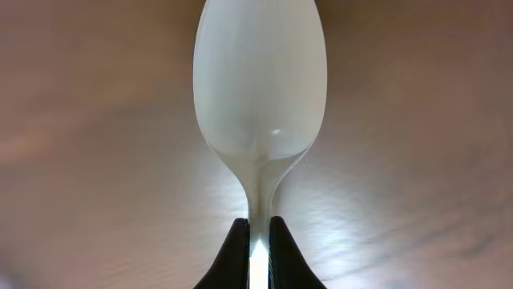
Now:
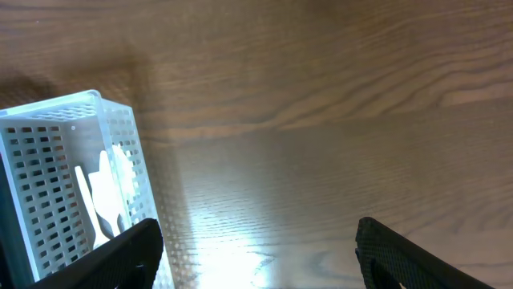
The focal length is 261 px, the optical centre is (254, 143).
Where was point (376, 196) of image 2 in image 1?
[395, 180]
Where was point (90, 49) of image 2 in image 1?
out of view
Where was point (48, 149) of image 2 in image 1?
out of view
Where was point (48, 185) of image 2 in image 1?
out of view
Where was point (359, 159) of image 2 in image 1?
[332, 109]
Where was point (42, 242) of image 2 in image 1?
out of view
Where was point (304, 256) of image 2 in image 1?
out of view
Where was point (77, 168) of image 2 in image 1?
out of view
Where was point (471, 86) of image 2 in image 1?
out of view
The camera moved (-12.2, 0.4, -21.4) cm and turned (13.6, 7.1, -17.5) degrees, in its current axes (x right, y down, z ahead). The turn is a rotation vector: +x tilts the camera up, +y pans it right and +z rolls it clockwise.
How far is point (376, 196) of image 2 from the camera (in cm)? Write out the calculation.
Match in image 1: (395, 180)
Lens distortion: small
With the camera's turn undone = (395, 180) rotated by (-13.6, -7.1, 17.5) degrees = (338, 280)
Parallax in y = 280 - 196 = 84 px
Pixels from centre = 280 - 143 = 137 px
Depth = (focal length * move down - pixels from centre * move ahead) / parallax = (261 * 0.4 - 137 * (-21.4)) / 84 = (104.4 - (-2931.8)) / 84 = 3036.2 / 84 = 36.1 cm
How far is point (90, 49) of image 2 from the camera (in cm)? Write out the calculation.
Match in image 1: out of view, so can't triangulate
Estimated depth ~ 36.0 cm
